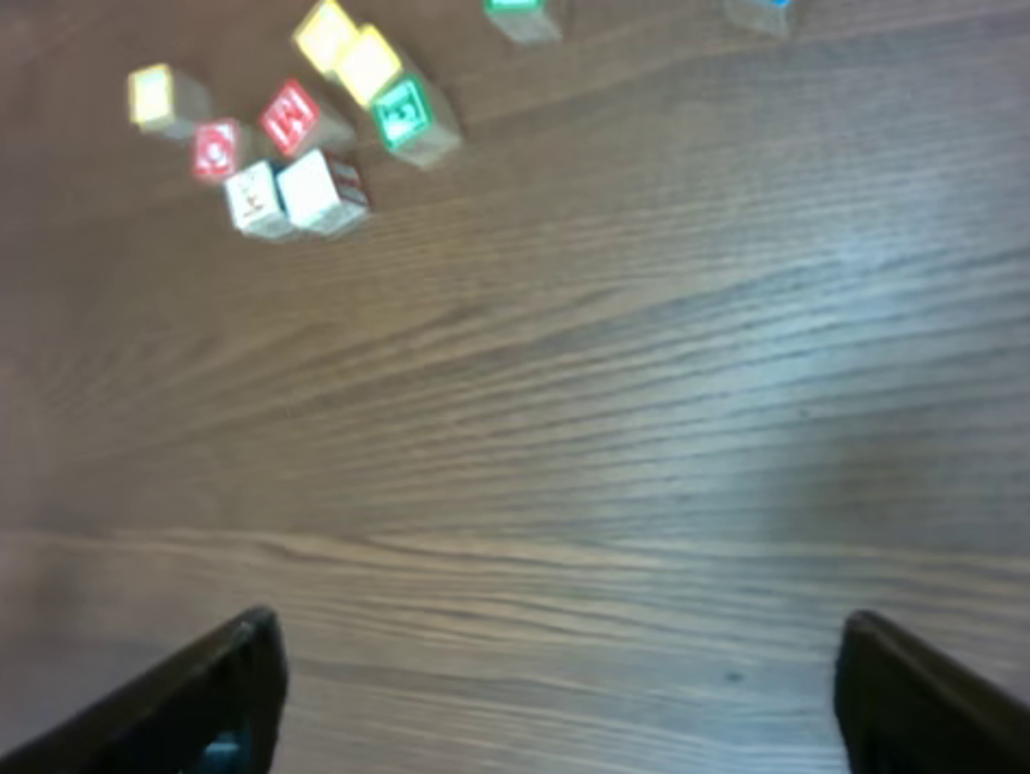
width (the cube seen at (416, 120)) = 0.038 metres
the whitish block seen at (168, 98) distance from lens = 0.402 metres
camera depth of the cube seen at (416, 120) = 0.337 metres
